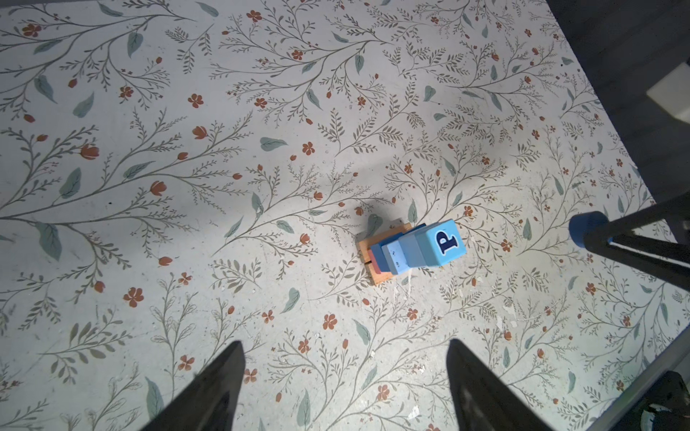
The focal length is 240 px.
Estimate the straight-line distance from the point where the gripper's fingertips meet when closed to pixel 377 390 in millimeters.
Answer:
229

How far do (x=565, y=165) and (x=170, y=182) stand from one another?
0.604 m

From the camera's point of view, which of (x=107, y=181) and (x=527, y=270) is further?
(x=527, y=270)

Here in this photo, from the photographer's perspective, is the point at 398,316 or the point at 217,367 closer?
the point at 217,367

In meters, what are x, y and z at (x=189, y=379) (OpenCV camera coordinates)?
(-0.152, 0.150, 0.236)

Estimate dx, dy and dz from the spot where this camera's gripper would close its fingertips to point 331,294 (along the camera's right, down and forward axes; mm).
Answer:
(-16, 36, 191)

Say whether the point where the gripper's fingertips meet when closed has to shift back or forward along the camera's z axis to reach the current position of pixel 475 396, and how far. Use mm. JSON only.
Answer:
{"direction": "back", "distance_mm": 20}

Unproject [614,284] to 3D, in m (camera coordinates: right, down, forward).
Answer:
(0.440, 0.105, 0.395)

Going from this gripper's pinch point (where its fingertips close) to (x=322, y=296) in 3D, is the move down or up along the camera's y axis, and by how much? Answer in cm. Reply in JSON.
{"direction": "down", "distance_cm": 3.7}

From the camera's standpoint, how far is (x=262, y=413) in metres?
0.244

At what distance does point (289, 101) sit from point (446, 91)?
0.835 feet

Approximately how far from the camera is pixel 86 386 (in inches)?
8.54

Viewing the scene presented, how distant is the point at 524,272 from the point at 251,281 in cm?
38.0

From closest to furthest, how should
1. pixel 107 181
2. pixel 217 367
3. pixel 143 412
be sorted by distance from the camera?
pixel 217 367 → pixel 143 412 → pixel 107 181

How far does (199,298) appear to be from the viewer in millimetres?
252

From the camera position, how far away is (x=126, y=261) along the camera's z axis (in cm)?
24.3

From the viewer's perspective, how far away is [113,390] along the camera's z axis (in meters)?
0.221

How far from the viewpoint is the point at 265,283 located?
27.0cm

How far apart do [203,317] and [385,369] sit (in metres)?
0.207

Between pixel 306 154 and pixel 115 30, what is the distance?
25.9 cm

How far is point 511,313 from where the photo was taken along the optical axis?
1.110ft

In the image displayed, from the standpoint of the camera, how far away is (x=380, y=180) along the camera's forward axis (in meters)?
0.332

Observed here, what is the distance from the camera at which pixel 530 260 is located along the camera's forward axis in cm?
36.5

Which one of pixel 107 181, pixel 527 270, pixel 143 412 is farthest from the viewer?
pixel 527 270

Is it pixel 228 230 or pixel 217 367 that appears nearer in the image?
pixel 217 367

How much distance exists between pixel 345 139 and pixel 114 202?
0.267m

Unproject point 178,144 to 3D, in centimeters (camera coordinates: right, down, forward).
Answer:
(-19.2, -7.7, 27.8)
